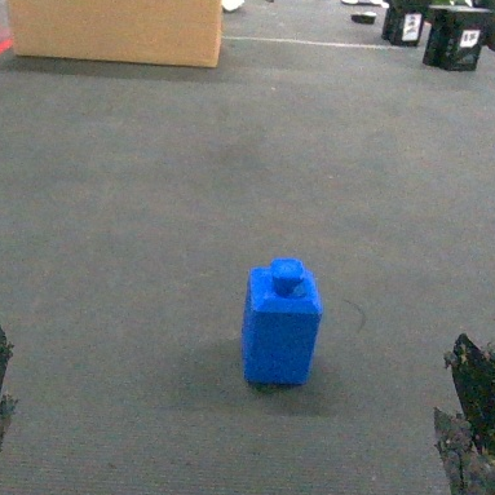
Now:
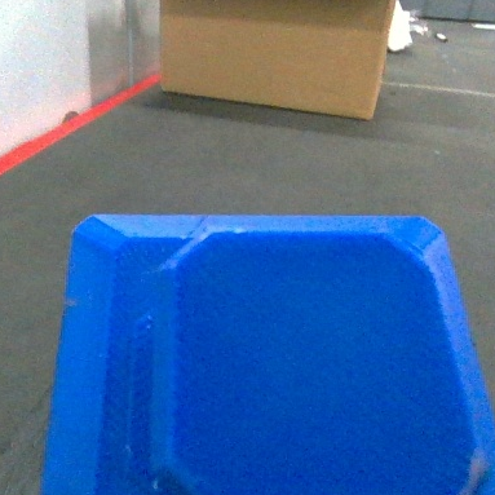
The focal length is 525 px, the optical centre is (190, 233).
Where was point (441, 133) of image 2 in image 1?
[275, 74]
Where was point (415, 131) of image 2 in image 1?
[254, 74]
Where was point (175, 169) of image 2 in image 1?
[43, 121]
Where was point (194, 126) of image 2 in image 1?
[53, 83]
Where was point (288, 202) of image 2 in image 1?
[153, 137]
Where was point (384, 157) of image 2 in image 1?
[230, 96]
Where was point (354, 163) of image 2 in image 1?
[205, 102]
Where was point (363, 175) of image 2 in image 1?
[214, 111]
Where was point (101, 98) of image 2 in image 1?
out of view
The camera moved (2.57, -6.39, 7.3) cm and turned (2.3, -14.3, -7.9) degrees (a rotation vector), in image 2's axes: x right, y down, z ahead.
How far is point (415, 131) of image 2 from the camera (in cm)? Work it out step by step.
In image 1: (254, 74)
Lens distortion: small
Corrected for the turn = (254, 74) rotated by (-2.3, 14.3, 7.9) degrees = (414, 107)
Disparity in y = 107 - 131 = -24 px
Pixels from centre = 107 - 233 = -126 px
Depth = (focal length · move down - pixels from centre · move ahead) / disparity = (525 · (-6.39) - (-126) · 7.3) / (-24) = (-3354.75 - (-919.8)) / (-24) = -2434.95 / (-24) = 101.5 cm
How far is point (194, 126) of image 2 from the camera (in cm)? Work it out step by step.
In image 1: (53, 83)
Lens distortion: small
Corrected for the turn = (53, 83) rotated by (-2.3, 14.3, 7.9) degrees = (207, 102)
Disparity in y = 102 - 126 = -24 px
Pixels from centre = 102 - 233 = -131 px
Depth = (focal length · move down - pixels from centre · move ahead) / disparity = (525 · (-6.39) - (-131) · 7.3) / (-24) = (-3354.75 - (-956.3)) / (-24) = -2398.45 / (-24) = 99.9 cm
